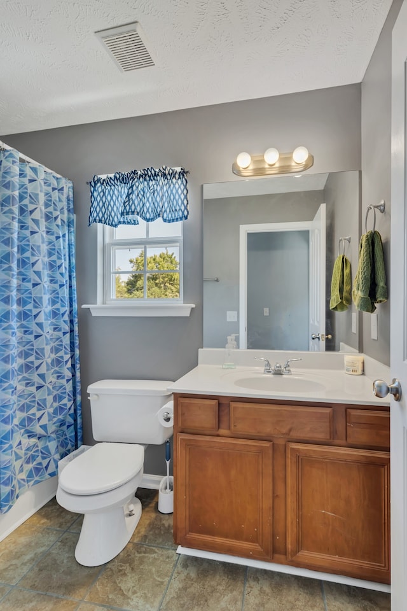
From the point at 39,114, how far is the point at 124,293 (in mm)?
1289

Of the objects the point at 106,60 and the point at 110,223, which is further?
the point at 110,223

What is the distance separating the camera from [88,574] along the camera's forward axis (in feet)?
4.89

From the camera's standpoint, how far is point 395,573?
102cm

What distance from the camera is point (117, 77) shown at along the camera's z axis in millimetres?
1796

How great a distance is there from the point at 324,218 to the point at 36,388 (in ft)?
6.40

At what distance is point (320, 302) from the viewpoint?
189 cm

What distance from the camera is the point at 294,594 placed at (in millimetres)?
1374

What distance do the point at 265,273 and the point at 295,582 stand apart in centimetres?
151

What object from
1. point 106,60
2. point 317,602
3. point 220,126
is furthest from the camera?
point 220,126

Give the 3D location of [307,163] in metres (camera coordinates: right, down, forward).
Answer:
(0.60, -0.82, 1.88)

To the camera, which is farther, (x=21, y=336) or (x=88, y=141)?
(x=88, y=141)

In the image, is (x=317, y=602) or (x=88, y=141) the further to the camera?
(x=88, y=141)

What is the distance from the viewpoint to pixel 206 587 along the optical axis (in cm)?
141

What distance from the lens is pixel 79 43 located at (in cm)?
156

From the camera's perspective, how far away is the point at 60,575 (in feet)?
4.87

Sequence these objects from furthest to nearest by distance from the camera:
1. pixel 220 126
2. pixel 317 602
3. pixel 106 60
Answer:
pixel 220 126, pixel 106 60, pixel 317 602

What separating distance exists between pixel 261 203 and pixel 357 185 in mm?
538

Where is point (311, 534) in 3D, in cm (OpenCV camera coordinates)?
(46, 98, 139)

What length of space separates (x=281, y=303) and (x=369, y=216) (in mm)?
652

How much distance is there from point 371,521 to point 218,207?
1.76 metres

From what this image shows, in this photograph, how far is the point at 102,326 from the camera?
224 cm

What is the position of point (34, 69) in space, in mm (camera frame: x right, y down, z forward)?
(-901, -1256, 1724)
